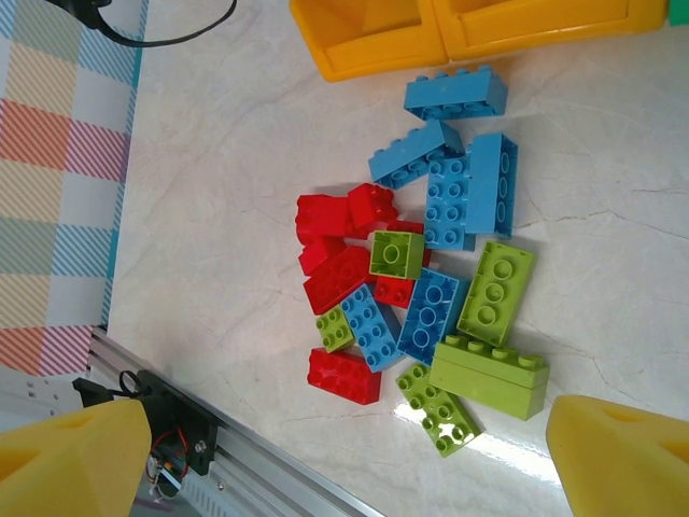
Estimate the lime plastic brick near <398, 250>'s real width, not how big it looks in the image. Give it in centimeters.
Around 3.7 centimeters.

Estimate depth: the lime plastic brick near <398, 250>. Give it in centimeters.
Around 29.2 centimeters.

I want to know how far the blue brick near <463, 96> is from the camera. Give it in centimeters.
Around 28.0 centimeters.

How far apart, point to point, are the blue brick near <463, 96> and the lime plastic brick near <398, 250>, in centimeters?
Around 11.1 centimeters.

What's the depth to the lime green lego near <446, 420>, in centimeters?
Around 29.3 centimeters.

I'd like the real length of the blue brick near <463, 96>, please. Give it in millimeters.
Around 69 millimeters.

